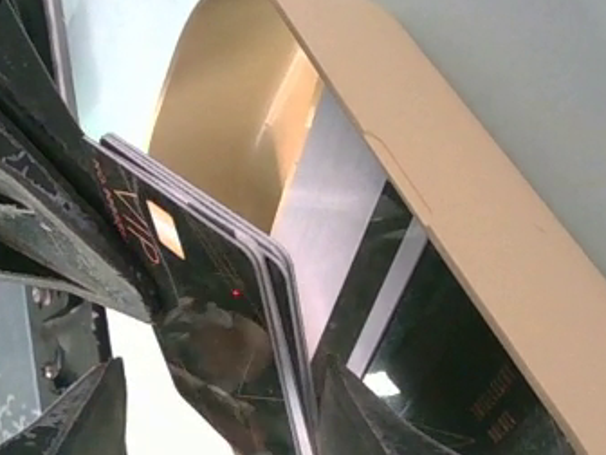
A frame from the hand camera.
So which is further, point x=143, y=0 or point x=53, y=139?

Point x=143, y=0.

So which is further, point x=532, y=60 or point x=336, y=315?

Point x=336, y=315.

So which is further, point x=152, y=351 or point x=583, y=210?

Point x=152, y=351.

If I'm looking through this camera, how far away is point x=276, y=381?

145 mm.

What's the as-the-crow-flies distance from point x=276, y=381 to point x=143, y=0?

252 mm.

Roughly how far is point x=152, y=351 from point x=583, y=210 in the actual scene?

237 mm.

